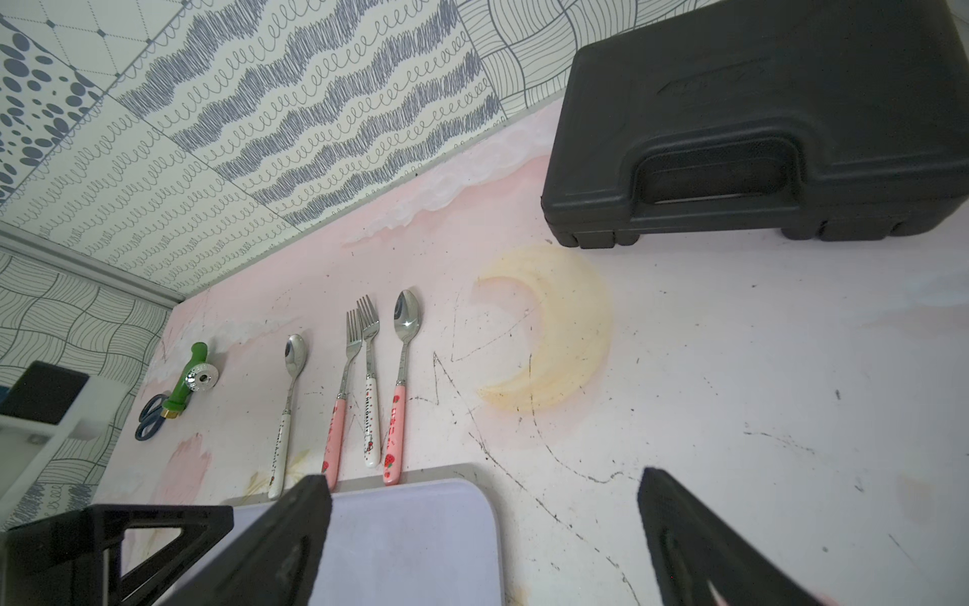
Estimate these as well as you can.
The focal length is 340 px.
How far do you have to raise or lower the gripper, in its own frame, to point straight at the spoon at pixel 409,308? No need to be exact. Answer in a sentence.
The gripper should go 0.09 metres down.
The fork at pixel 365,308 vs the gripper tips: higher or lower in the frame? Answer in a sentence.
The fork at pixel 365,308 is higher in the frame.
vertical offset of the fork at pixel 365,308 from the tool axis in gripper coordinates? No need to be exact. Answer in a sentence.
It's 0.11 metres down in the gripper's frame.
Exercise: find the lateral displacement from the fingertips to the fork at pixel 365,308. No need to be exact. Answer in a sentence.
I'd say 0.15 metres left.
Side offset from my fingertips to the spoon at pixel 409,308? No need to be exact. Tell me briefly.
Just about 0.08 metres left.
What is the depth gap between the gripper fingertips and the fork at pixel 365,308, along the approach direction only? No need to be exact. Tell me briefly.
0.31 metres in the pointing direction.
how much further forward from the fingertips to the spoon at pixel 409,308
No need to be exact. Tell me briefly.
Estimated 0.26 metres.
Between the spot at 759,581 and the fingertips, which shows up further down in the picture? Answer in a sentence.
The spot at 759,581 is further down in the picture.
